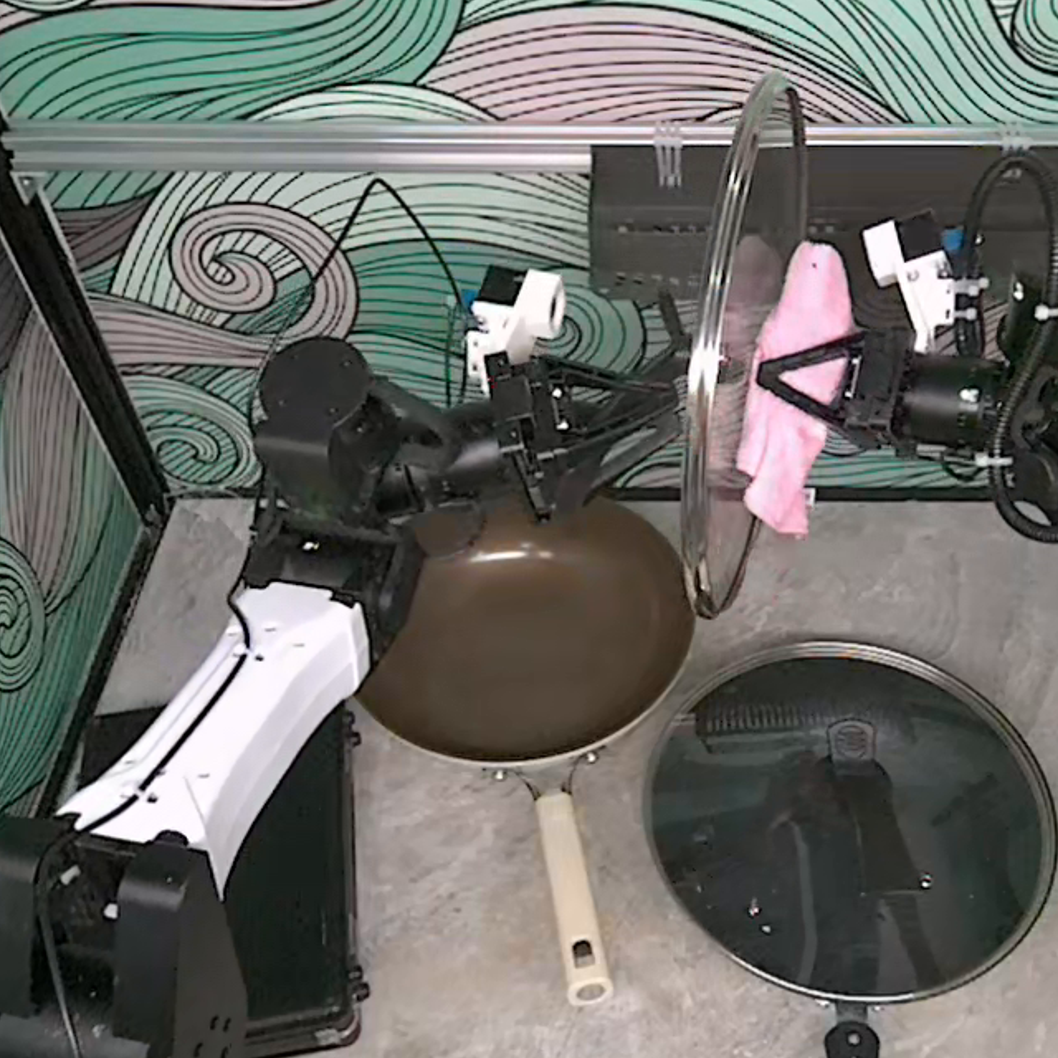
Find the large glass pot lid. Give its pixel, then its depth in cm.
(830, 817), 88.3 cm
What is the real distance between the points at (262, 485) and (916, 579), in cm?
68.7
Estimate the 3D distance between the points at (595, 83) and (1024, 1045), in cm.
81.3
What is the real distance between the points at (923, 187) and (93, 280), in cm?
73.3
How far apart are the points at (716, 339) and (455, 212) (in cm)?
57.6
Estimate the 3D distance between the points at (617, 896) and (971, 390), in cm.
48.3
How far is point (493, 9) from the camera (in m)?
0.907
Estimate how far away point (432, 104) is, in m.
0.953
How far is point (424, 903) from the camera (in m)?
0.953
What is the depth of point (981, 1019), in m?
0.890
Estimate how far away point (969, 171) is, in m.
0.967
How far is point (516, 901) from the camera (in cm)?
94.8
